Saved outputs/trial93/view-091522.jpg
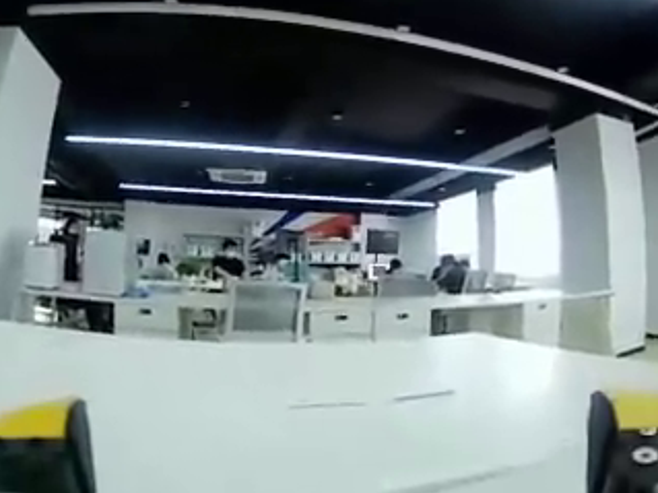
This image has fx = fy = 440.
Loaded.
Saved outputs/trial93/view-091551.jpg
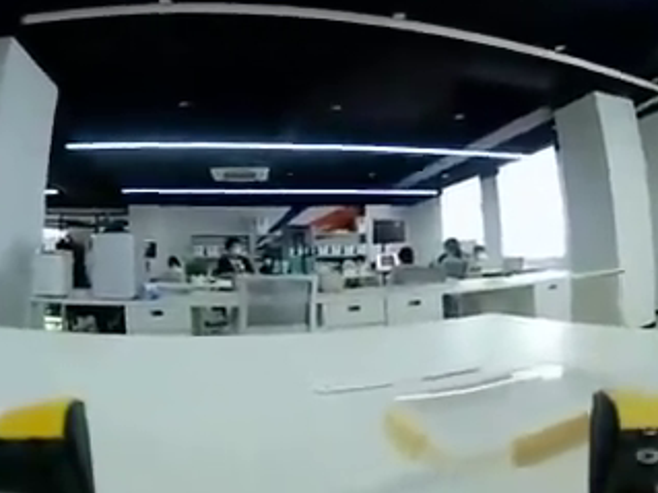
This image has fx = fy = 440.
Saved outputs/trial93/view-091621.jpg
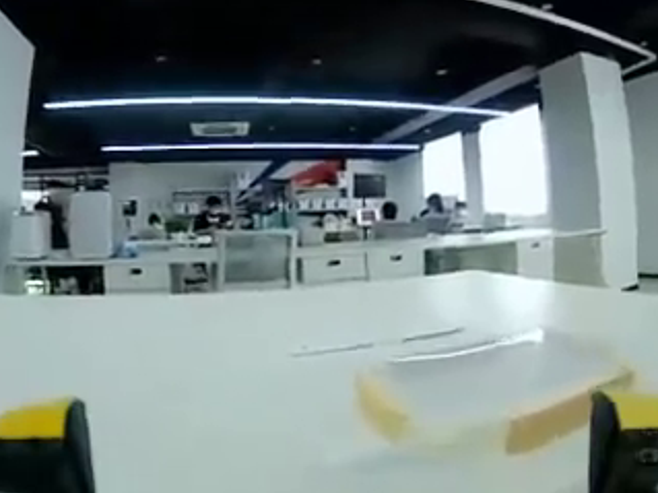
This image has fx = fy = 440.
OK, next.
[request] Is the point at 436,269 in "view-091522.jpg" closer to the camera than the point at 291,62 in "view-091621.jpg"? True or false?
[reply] False.
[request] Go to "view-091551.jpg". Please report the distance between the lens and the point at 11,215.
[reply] Approx. 2.43 m.
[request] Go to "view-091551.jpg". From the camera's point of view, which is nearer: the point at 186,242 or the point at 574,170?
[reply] The point at 574,170.
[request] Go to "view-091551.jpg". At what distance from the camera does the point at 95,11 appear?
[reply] Approx. 2.29 m.
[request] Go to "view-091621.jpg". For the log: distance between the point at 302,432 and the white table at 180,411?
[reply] Approx. 0.13 m.
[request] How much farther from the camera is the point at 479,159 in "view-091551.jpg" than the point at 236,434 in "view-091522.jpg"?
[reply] 5.18 m.
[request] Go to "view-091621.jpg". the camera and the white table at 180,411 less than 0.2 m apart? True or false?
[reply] False.
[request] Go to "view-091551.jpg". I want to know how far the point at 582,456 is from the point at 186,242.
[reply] Approx. 5.57 m.
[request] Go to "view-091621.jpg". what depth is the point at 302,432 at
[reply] Approx. 0.37 m.
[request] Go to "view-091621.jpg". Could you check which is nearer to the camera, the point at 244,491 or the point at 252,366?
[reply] The point at 244,491.
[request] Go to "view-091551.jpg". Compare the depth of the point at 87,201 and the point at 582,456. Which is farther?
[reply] The point at 87,201.
